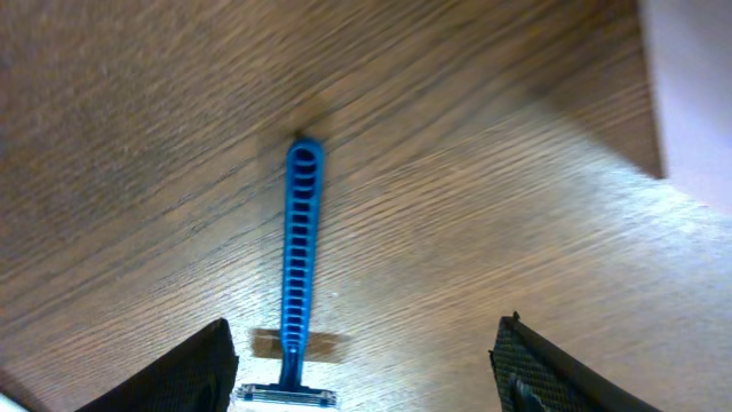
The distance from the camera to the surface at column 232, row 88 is 0.11 meters.
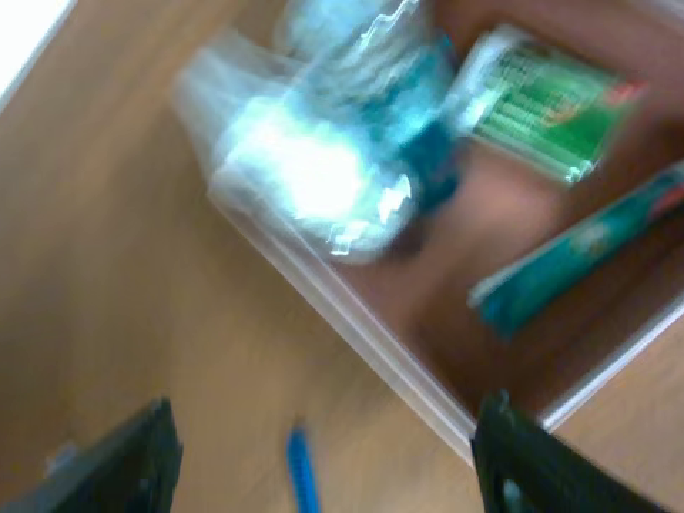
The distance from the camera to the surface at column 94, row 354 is 0.36 meters.
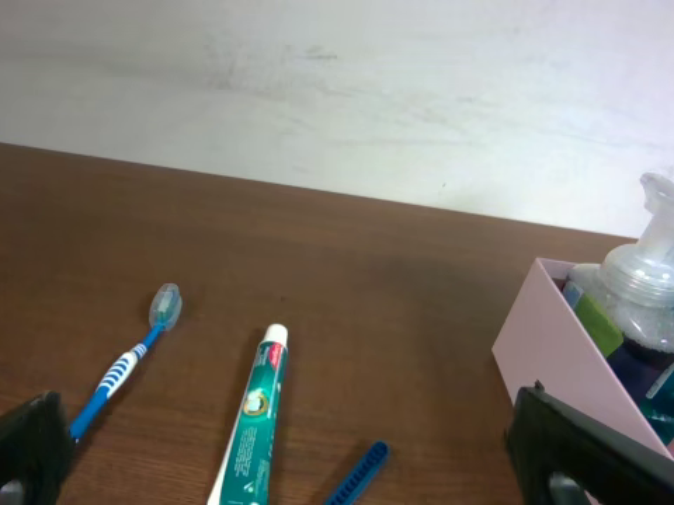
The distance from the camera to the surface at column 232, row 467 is 0.25 meters.
